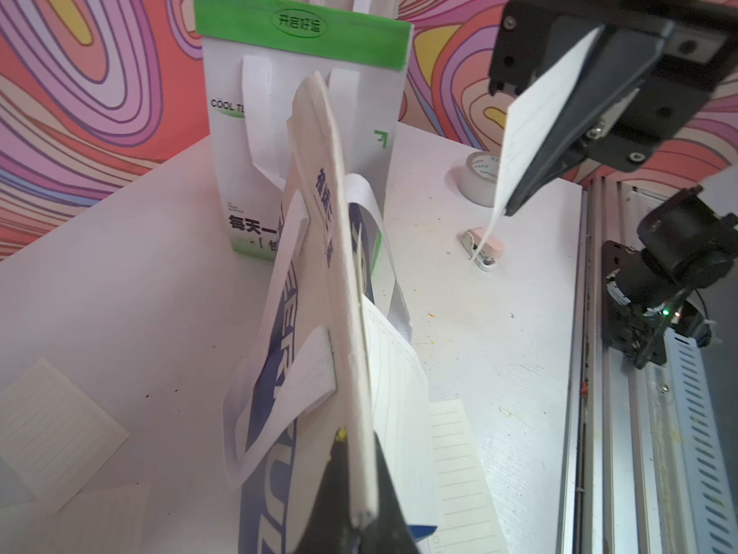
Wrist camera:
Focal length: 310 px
the surface at x=674, y=183 distance to camera - 62.6cm
the surface at x=36, y=274 distance to camera - 37.8cm
the surface at x=64, y=75 distance to camera - 38.9cm
